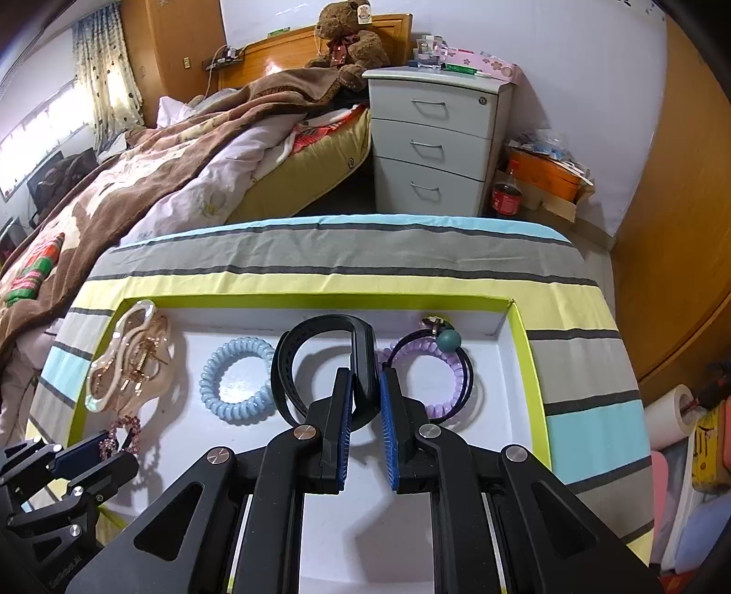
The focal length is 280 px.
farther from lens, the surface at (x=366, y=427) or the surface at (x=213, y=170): the surface at (x=213, y=170)
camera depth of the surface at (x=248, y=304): 6.3 in
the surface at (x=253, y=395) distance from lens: 5.5 in
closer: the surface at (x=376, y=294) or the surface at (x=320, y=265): the surface at (x=376, y=294)
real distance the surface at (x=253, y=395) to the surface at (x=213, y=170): 21.5 in
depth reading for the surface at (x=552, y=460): 4.4 in
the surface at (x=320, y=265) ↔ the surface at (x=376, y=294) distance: 3.1 in
